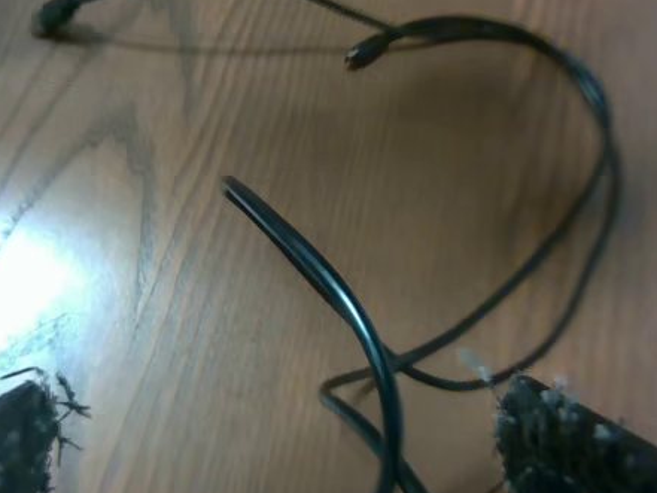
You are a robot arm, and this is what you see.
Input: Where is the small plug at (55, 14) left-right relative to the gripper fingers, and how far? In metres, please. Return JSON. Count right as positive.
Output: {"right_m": -0.116}
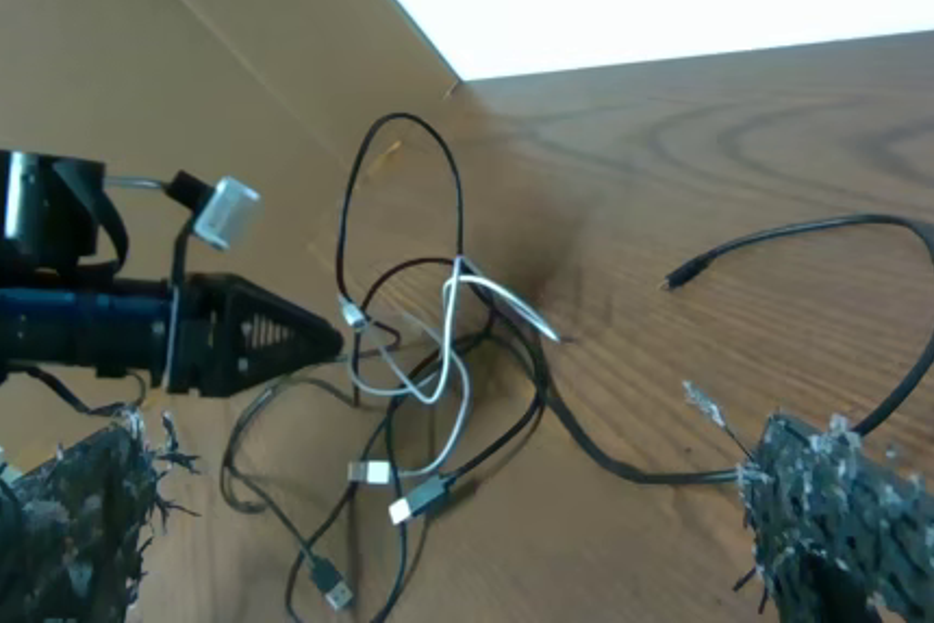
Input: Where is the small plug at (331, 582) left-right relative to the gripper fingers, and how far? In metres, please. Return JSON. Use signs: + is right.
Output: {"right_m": -0.067}
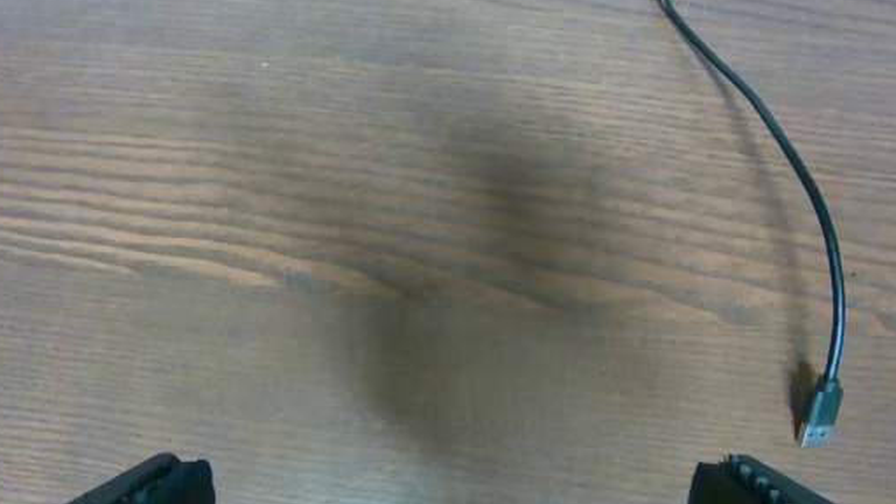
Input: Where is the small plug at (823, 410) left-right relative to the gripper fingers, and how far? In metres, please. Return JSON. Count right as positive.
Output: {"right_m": 0.169}
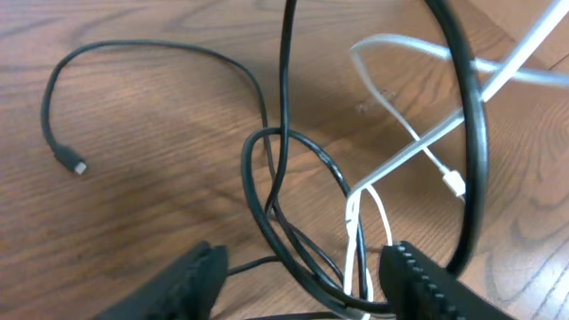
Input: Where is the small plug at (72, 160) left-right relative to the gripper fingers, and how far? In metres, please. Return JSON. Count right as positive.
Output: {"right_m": -0.191}
